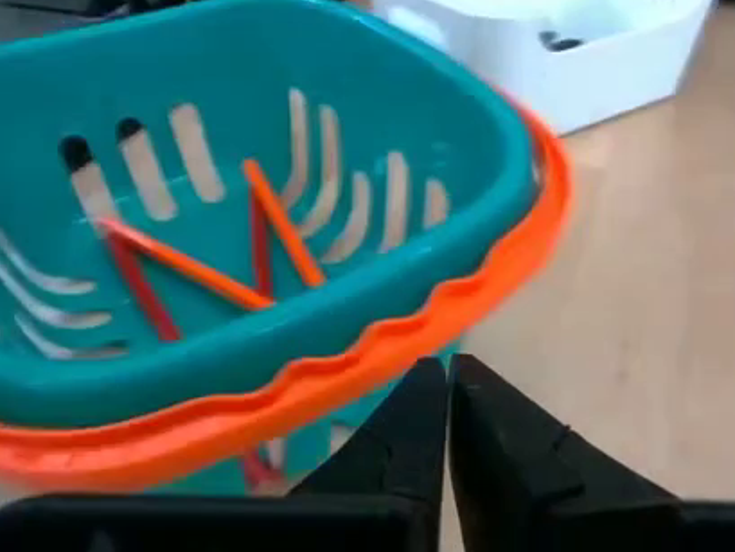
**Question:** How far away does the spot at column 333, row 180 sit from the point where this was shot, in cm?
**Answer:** Somewhere near 27.8cm.

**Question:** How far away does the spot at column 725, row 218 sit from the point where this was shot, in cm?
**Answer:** Somewhere near 28.0cm.

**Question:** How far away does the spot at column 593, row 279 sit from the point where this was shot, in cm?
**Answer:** Somewhere near 25.2cm.

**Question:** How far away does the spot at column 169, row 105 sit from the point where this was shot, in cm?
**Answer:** Somewhere near 29.5cm.

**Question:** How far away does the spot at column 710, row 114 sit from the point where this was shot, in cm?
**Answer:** Somewhere near 36.4cm.

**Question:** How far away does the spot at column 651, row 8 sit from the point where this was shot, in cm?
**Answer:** Somewhere near 40.3cm.

